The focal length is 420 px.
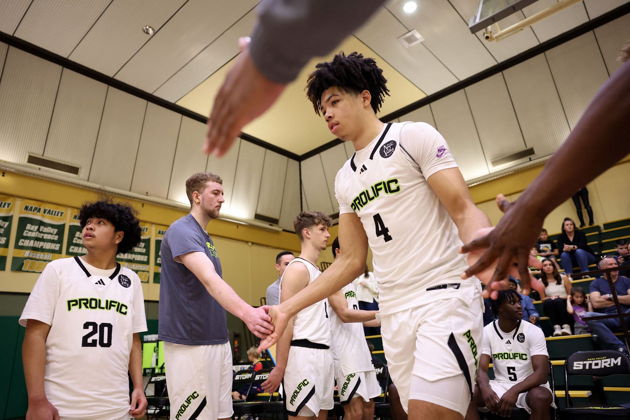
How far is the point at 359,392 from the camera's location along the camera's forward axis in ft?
12.7

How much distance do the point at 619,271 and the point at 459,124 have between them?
6.45m

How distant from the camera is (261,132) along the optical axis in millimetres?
13555

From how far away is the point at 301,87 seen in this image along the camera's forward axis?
11.4 meters

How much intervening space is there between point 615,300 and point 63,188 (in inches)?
410

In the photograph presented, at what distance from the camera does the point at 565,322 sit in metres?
6.25

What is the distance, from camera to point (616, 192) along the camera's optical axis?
35.7ft

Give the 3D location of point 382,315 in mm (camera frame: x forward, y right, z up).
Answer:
(2055, 326, -513)

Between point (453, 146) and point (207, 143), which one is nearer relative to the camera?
point (207, 143)

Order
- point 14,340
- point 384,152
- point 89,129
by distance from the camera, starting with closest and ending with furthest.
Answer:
point 384,152, point 14,340, point 89,129

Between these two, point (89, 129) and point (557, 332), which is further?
point (89, 129)

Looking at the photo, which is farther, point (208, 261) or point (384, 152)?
point (208, 261)

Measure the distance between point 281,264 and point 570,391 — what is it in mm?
3777

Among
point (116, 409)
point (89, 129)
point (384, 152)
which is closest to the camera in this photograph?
point (384, 152)

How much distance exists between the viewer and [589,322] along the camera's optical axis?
18.6 feet

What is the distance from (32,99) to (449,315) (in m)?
10.4

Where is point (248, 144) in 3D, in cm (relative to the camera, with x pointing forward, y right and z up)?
(1356, -213, 210)

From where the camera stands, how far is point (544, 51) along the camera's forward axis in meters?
11.0

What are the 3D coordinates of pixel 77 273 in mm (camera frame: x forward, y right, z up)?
(2906, -1633, -437)

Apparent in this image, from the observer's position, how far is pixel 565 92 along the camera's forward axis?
10875 mm

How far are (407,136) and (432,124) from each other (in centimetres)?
1126

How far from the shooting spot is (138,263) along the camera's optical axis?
1046 cm

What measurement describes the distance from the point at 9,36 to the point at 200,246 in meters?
8.92
